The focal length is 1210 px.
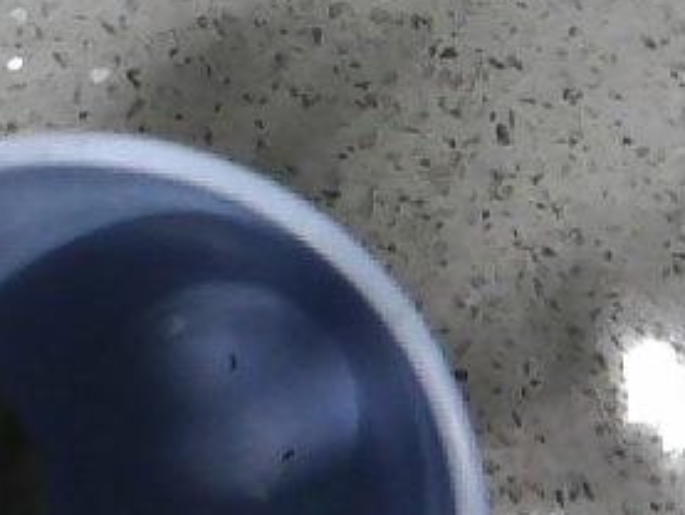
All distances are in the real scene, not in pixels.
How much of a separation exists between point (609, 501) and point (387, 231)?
6.3 centimetres

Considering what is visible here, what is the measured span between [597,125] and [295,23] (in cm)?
5.8

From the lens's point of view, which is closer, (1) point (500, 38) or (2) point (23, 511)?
(2) point (23, 511)

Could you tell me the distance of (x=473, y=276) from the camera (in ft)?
0.720

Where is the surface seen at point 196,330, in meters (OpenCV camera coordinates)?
(-0.026, 0.013, 0.220)

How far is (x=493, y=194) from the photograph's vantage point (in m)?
0.220

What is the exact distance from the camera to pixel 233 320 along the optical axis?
22.0 centimetres

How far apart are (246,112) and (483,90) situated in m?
0.043

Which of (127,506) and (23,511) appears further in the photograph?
(127,506)

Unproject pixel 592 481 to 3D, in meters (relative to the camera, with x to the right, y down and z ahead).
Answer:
(0.045, 0.040, 0.217)

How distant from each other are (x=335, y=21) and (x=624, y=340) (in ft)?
0.259

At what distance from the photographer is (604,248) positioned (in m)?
0.218

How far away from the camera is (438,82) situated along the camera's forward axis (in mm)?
221

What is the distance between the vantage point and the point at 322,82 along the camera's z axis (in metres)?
0.222

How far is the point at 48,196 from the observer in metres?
0.138

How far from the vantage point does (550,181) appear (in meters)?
0.219

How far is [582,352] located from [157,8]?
3.92 inches

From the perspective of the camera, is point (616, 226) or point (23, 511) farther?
point (616, 226)

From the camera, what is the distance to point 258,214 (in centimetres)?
11.8

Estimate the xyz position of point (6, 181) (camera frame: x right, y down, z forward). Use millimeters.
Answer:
(-33, -8, 125)

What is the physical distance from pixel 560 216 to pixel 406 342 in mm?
110
